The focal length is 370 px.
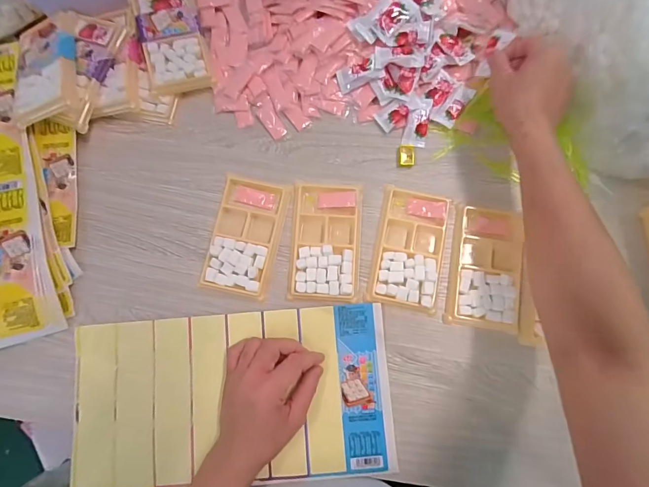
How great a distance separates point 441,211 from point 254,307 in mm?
238

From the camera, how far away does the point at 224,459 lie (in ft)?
1.11

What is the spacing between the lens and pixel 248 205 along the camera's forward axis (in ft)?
1.41

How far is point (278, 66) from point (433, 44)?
18.8 cm

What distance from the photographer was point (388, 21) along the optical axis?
1.437 feet

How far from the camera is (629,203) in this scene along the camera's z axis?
17.12 inches

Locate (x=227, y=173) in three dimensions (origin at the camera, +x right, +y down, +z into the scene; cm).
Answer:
(-11.5, -8.4, 44.1)

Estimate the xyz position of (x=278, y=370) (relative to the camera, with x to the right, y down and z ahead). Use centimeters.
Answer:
(-4.4, 12.4, 35.9)

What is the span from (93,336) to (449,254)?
40.4cm

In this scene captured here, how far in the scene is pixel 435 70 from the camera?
44.9 centimetres

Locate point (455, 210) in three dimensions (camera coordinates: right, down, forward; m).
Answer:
(0.152, -0.038, 0.429)

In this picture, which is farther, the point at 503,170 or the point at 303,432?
the point at 503,170

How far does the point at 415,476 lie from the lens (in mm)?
384

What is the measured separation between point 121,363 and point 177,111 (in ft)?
0.99

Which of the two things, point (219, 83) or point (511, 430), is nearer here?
point (511, 430)

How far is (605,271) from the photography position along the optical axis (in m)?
0.29

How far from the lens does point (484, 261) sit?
41.6cm

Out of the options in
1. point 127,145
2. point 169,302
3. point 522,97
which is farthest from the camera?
point 127,145

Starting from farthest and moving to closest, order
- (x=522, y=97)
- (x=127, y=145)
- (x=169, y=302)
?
(x=127, y=145), (x=169, y=302), (x=522, y=97)

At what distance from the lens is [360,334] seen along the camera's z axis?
16.05 inches

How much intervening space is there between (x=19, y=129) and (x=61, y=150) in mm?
44

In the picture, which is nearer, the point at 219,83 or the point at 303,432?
the point at 303,432

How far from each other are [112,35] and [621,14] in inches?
21.43
